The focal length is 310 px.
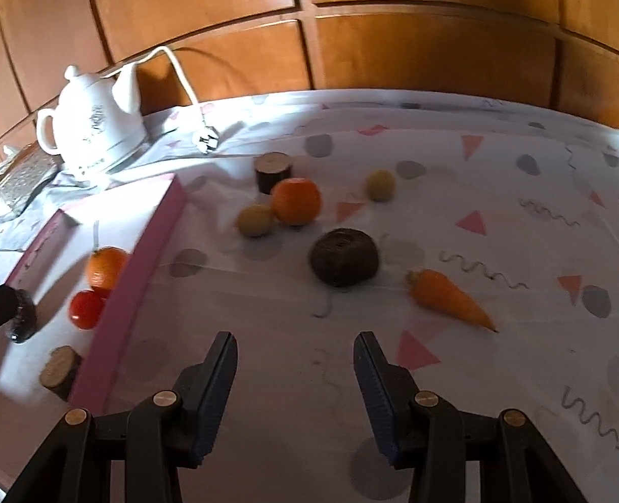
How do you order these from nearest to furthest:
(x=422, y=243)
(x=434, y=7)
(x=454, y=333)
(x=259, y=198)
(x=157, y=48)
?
(x=454, y=333) → (x=422, y=243) → (x=259, y=198) → (x=434, y=7) → (x=157, y=48)

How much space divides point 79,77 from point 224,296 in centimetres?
44.1

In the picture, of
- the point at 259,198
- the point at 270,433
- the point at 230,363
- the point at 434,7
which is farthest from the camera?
the point at 434,7

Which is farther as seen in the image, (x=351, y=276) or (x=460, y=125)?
(x=460, y=125)

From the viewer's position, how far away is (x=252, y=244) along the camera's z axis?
0.233m

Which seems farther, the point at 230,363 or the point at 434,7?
the point at 434,7

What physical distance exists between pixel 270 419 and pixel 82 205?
1.052 feet

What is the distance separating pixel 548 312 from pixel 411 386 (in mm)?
144

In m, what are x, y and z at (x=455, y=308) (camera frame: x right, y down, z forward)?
(0.084, 0.032, 0.162)

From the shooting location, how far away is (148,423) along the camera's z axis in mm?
62

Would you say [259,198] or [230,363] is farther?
[259,198]

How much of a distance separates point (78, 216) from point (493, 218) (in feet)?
1.429

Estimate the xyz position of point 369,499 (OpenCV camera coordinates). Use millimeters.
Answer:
(28, 107, 102)

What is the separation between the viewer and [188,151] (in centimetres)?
39.2

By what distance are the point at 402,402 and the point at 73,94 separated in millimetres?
530

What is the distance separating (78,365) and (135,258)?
3.40 inches

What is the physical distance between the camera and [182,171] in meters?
0.325

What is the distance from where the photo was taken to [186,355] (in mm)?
167

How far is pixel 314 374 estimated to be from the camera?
0.506 ft

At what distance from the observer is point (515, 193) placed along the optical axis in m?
0.243

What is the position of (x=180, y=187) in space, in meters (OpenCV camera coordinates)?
(-0.125, -0.062, 0.280)

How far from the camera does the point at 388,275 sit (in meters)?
0.198

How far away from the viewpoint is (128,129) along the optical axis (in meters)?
0.394
